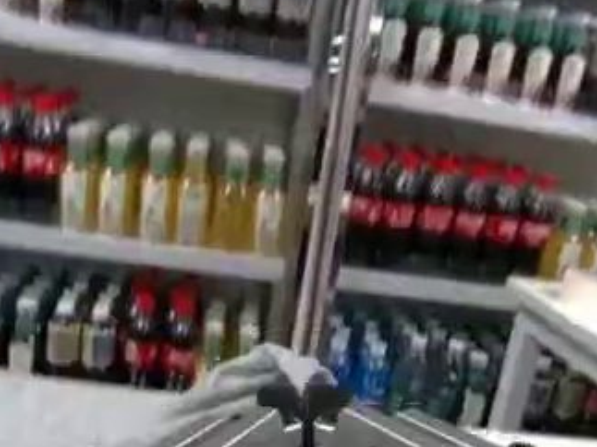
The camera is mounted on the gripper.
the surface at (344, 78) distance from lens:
39.2 inches
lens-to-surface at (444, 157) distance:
48.6 inches
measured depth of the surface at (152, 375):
46.9 inches
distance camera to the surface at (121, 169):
44.6 inches
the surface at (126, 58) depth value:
43.3 inches
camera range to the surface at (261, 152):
47.2 inches
